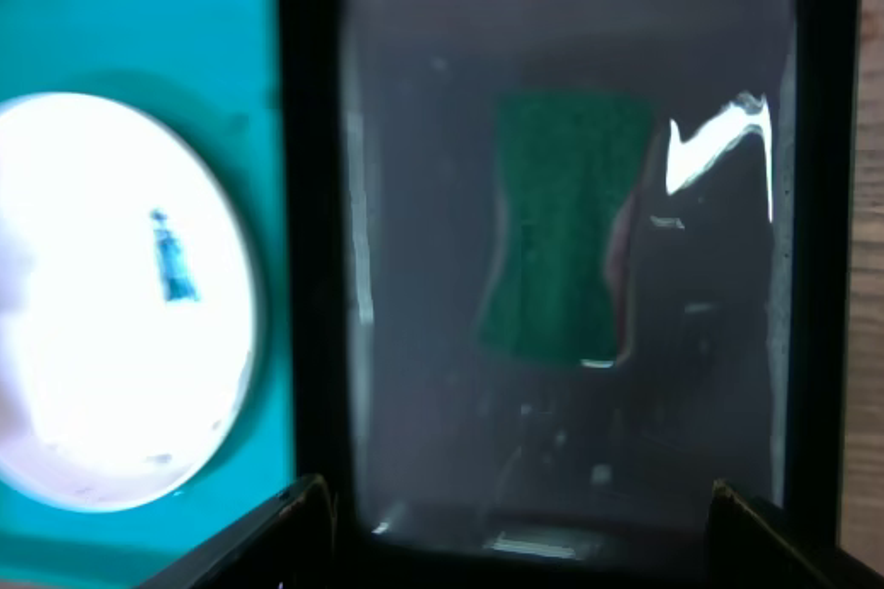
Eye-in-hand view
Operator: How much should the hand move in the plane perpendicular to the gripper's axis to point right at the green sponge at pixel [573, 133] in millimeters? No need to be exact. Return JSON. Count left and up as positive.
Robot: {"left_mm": -19, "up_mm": 45}
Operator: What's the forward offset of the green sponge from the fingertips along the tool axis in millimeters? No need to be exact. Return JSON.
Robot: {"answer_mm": 131}
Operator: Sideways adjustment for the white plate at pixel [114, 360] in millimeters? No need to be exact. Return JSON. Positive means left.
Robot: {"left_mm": 195}
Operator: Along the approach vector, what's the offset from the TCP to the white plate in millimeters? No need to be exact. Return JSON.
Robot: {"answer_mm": 157}
